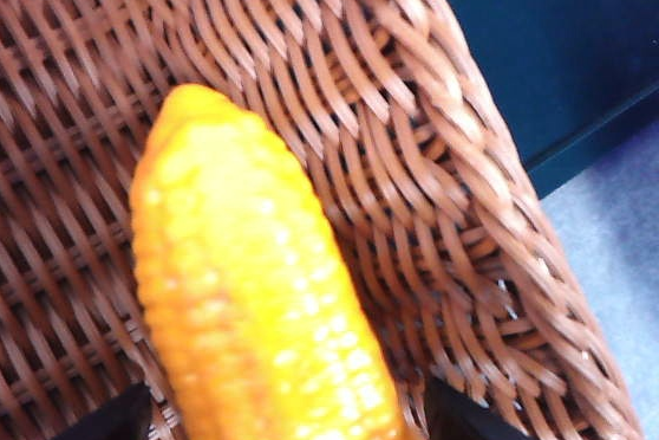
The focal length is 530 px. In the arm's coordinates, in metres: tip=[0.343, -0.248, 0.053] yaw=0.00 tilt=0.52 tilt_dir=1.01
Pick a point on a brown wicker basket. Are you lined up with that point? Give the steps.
Brown wicker basket: pixel (435, 194)
Spot straight below the gripper: (294, 394)
Offset right in the picture ≈ 0.024 m
Offset up in the picture ≈ 0.043 m
Picture right, in the arm's axes = (cos(yaw), sin(yaw)) = (cos(0.00), sin(0.00)) = (1.000, 0.000)
Picture up, in the arm's axes = (-sin(yaw), cos(yaw)) = (0.000, 1.000)
Move = offset right × picture right + offset up × picture up = 0.024 × (1.000, 0.000) + 0.043 × (0.000, 1.000) = (0.024, 0.043) m
New position = tip + move = (0.343, -0.248) + (0.024, 0.043) = (0.367, -0.205) m
Distance to move = √(0.024² + 0.043²) = 0.049 m
Lined up (within 0.02 m)? 0.049 ≥ 0.02, so no
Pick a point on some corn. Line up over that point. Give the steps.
Corn: pixel (271, 360)
Spot straight below the gripper: (294, 394)
Offset right in the picture ≈ -0.011 m
Offset up in the picture ≈ 0.010 m
Picture right, in the arm's axes = (cos(yaw), sin(yaw)) = (cos(0.00), sin(0.00)) = (1.000, 0.000)
Picture up, in the arm's axes = (-sin(yaw), cos(yaw)) = (0.000, 1.000)
Move = offset right × picture right + offset up × picture up = -0.011 × (1.000, 0.000) + 0.010 × (0.000, 1.000) = (-0.011, 0.010) m
New position = tip + move = (0.343, -0.248) + (-0.011, 0.010) = (0.332, -0.238) m
Distance to move = √((-0.011)² + 0.010²) = 0.015 m
Lined up already (within 0.02 m)? 0.015 < 0.02, so yes
